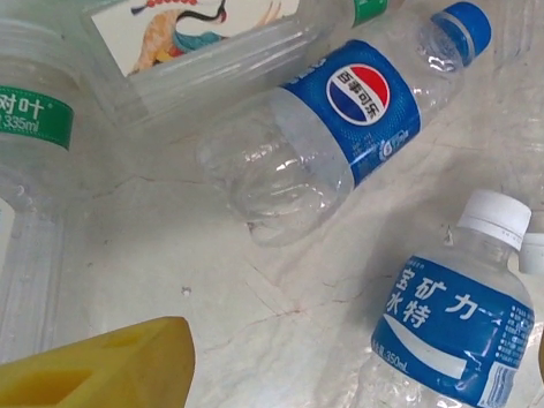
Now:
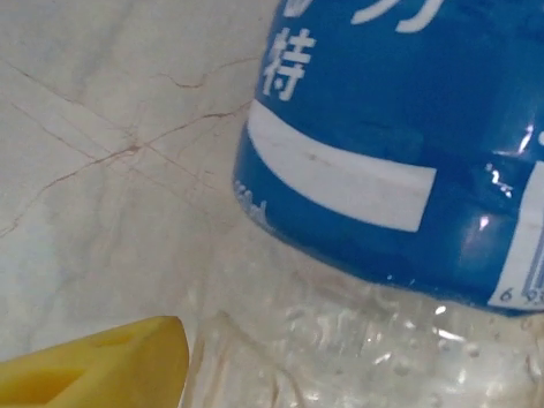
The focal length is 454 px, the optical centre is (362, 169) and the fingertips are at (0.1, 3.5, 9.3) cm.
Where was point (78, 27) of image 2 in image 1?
[285, 250]
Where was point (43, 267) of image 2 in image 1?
[236, 366]
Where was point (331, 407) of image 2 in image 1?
out of view
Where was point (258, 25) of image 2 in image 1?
[365, 262]
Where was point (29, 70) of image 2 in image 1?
[257, 266]
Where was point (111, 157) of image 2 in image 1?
[285, 314]
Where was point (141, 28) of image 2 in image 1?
[313, 255]
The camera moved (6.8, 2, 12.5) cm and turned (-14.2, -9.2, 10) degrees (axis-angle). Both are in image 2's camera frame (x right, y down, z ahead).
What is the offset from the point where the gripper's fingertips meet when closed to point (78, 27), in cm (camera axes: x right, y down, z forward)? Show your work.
In image 1: (285, 250)
Lens distortion: small
Without the rotation = (285, 250) rotated by (14.2, 9.2, -10) degrees = (364, 142)
Parallax in x = 364 - 78 = 286 px
Pixels from centre = 364 - 362 = 2 px
Depth = (focal length * move right - pixels from centre * move ahead) / parallax = (454 * 6.8 - 2 * 12.5) / 286 = (3087.2 - 25) / 286 = 3062.2 / 286 = 10.7 cm
Right of the camera = (x - centre x) * depth / focal length = (78 - 362) * 10.7 / 454 = -6.7 cm
Down from the camera = (y - centre y) * depth / focal length = (27 - 169) * 10.7 / 454 = -3.3 cm
From the fingertips = (right, down, depth) - fingertips = (-6.7, -3.3, 10.7) - (0.1, 3.5, 9.3) = (-6.8, -6.8, 1.4) cm
Between the fingers? no
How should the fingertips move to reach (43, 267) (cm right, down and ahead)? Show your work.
In image 1: (236, 366)
Lens distortion: small
Without the rotation = (236, 366) rotated by (14.2, 9.2, -10) degrees = (341, 251)
Parallax in x = 341 - 43 = 298 px
Pixels from centre = 341 - 362 = -21 px
Depth = (focal length * move right - pixels from centre * move ahead) / parallax = (454 * 6.8 - (-21) * 12.5) / 298 = (3087.2 - (-262.5)) / 298 = 3349.7 / 298 = 11.2 cm
Right of the camera: about -8.0 cm
Down from the camera: about 2.5 cm
From the fingertips = (right, down, depth) - fingertips = (-8.0, 2.5, 11.2) - (0.1, 3.5, 9.3) = (-8.1, -1.0, 1.9) cm
Between the fingers? no
